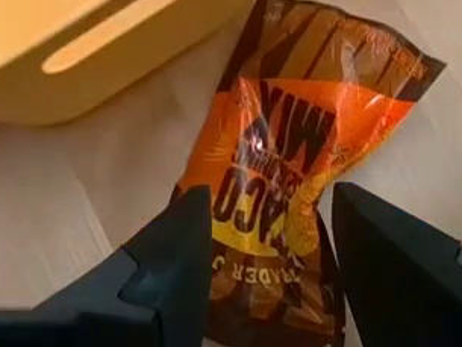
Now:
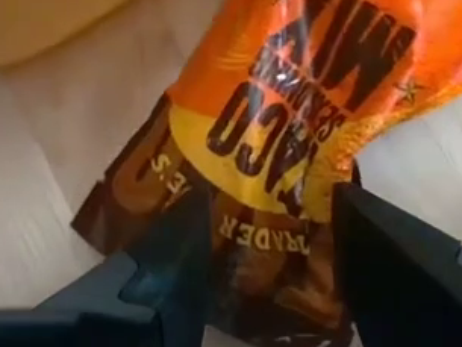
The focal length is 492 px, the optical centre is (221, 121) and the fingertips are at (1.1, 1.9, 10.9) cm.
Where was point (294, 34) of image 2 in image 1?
[259, 127]
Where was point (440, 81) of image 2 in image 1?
[358, 142]
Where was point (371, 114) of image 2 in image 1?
[318, 173]
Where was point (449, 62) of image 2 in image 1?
[361, 129]
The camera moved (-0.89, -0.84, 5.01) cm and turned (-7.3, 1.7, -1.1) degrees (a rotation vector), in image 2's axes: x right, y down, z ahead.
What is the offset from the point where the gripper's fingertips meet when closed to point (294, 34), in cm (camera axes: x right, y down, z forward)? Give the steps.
Match in image 1: (259, 127)
Lens distortion: small
Without the rotation = (259, 127) rotated by (7.3, -1.7, 1.1) degrees = (245, 65)
Shift in x = 245 − 294 = -49 px
Pixels from centre = 245 − 221 = 24 px
Depth = (focal length × move right − pixels from centre × move ahead) ÷ shift = (492 × (-0.89) − 24 × 5.01) ÷ (-49) = (-437.88 − 120.24) ÷ (-49) = -558.12 ÷ (-49) = 11.4 cm
Right of the camera = (x − centre x) × depth ÷ focal length = (294 − 221) × 11.4 ÷ 492 = 1.7 cm
Down from the camera = (y − centre y) × depth ÷ focal length = (34 − 121) × 11.4 ÷ 492 = -2.0 cm
Offset = (right, down, depth) − fingertips = (1.7, -2.0, 11.4) − (1.1, 1.9, 10.9) = (0.6, -3.9, 0.5) cm
Would closing now pinch that exact spot? no
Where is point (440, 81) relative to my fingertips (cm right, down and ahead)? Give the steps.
Match in image 1: (358, 142)
Lens distortion: small
Without the rotation = (358, 142) rotated by (7.3, -1.7, 1.1) degrees = (343, 82)
Shift in x = 343 − 440 = -97 px
Pixels from centre = 343 − 221 = 122 px
Depth = (focal length × move right − pixels from centre × move ahead) ÷ shift = (492 × (-0.89) − 122 × 5.01) ÷ (-97) = (-437.88 − 611.22) ÷ (-97) = -1049.1 ÷ (-97) = 10.8 cm
Right of the camera = (x − centre x) × depth ÷ focal length = (440 − 221) × 10.8 ÷ 492 = 4.8 cm
Down from the camera = (y − centre y) × depth ÷ focal length = (81 − 121) × 10.8 ÷ 492 = -0.9 cm
Offset = (right, down, depth) − fingertips = (4.8, -0.9, 10.8) − (1.1, 1.9, 10.9) = (3.7, -2.8, -0.1) cm
Would closing now pinch that exact spot? no
